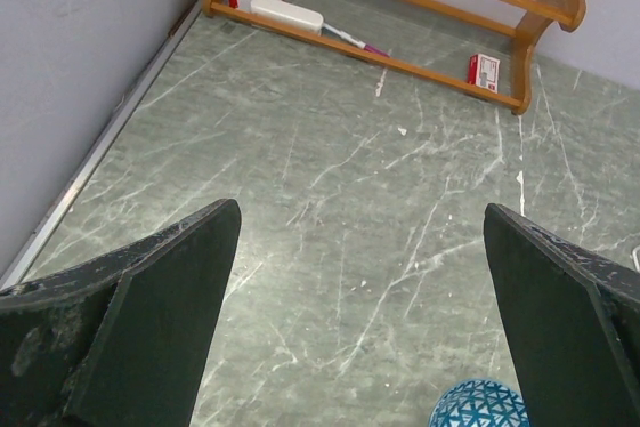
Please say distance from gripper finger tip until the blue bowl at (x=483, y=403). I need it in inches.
13.5 in
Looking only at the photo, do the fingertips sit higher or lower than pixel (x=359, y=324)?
higher
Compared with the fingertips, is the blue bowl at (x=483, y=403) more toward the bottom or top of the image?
bottom
